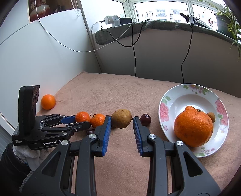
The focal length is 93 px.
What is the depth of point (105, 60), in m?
0.53
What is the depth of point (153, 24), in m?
0.27
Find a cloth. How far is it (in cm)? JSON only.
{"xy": [135, 93], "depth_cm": 26.2}
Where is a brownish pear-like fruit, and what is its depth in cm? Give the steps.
Location: (121, 118)
Edge pixels: (111, 118), (131, 118)
Apparent size = 131 - 111 = 20 px
True size ≈ 2.6 cm
Depth = focal length · true size / apparent size = 93 · 2.6 / 20 = 12.1 cm
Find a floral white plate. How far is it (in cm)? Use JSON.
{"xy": [170, 103], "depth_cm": 18.4}
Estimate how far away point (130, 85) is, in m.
0.30
